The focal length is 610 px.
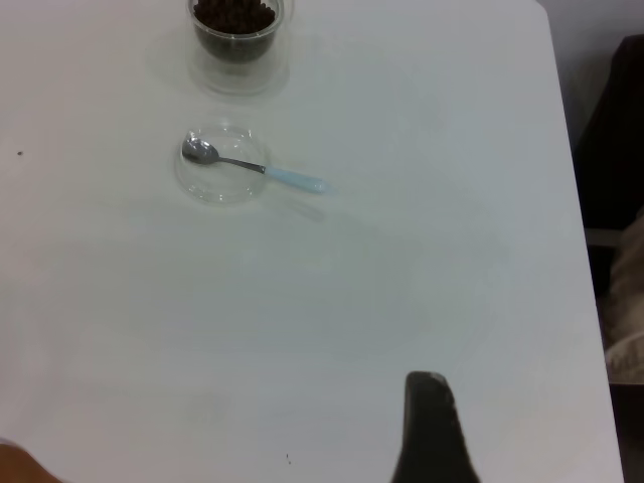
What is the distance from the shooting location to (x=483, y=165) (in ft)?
1.934

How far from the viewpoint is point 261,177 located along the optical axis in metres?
0.553

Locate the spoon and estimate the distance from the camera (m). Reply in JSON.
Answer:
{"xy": [296, 180], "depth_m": 0.556}

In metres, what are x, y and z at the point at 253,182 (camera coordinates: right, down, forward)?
(-0.057, -0.058, 0.549)

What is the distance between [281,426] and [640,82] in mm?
711

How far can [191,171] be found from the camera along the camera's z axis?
0.547 metres

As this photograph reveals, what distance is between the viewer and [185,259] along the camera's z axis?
50.5 cm

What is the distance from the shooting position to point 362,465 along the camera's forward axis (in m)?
0.442

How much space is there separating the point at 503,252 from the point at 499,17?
1.013 feet

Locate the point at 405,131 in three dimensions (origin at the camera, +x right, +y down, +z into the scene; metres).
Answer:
(0.087, -0.113, 0.599)

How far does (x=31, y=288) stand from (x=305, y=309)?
213 millimetres

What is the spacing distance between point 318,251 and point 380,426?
0.502ft

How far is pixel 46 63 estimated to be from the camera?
585mm

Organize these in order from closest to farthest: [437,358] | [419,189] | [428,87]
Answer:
[437,358] < [419,189] < [428,87]

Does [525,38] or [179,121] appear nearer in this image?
[179,121]

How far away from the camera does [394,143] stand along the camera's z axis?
0.590 metres

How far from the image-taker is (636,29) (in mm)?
827

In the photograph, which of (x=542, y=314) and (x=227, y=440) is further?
(x=542, y=314)
